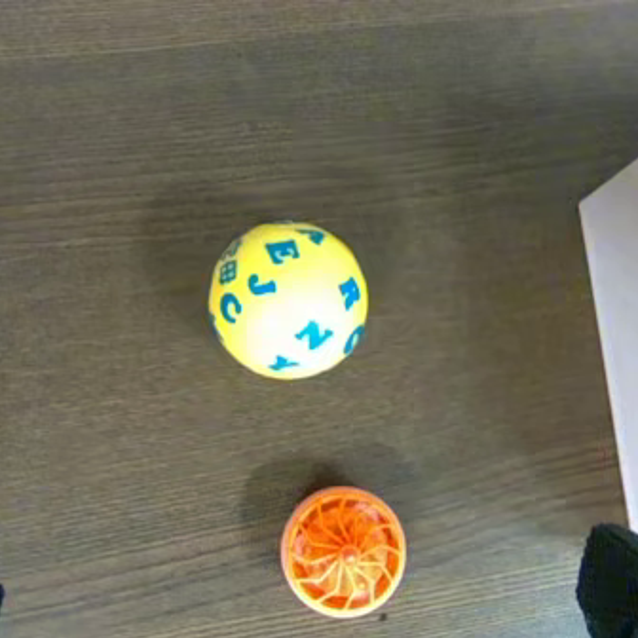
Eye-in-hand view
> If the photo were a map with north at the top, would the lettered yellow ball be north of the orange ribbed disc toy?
Yes
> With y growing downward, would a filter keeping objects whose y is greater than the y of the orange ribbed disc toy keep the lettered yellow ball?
No
